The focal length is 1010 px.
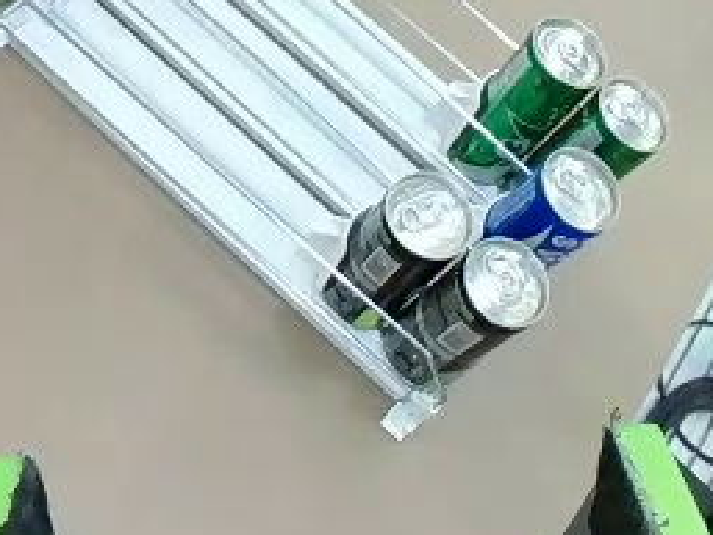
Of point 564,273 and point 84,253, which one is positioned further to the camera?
point 564,273

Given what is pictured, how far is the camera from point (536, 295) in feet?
1.767

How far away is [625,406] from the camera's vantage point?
687mm

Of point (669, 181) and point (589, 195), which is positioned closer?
point (589, 195)

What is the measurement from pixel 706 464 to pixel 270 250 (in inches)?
19.05

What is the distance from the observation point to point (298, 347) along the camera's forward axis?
0.616 meters

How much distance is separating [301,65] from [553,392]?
0.283 metres

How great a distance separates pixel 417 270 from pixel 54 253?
0.716 ft

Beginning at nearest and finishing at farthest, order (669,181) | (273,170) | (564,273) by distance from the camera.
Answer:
1. (273,170)
2. (564,273)
3. (669,181)

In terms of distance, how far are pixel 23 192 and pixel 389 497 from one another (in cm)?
29.0

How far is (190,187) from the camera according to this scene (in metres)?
0.621

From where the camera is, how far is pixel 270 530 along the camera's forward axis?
570 millimetres

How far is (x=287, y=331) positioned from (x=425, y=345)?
9.2 centimetres

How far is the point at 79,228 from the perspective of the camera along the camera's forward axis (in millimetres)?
593

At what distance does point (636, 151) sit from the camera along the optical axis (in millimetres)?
583

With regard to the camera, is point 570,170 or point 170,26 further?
point 170,26

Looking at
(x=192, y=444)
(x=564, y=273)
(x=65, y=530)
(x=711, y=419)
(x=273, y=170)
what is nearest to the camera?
(x=65, y=530)

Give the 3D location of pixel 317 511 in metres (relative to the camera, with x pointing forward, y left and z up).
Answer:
(0.584, 0.021, -0.144)

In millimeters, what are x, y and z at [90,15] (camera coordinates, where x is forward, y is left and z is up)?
(643, 177, 169)

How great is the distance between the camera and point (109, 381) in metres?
0.567

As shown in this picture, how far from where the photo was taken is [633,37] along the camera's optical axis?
0.829m

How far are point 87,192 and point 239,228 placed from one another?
9.8cm

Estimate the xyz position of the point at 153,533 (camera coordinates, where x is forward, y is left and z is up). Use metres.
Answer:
(0.545, 0.111, -0.151)
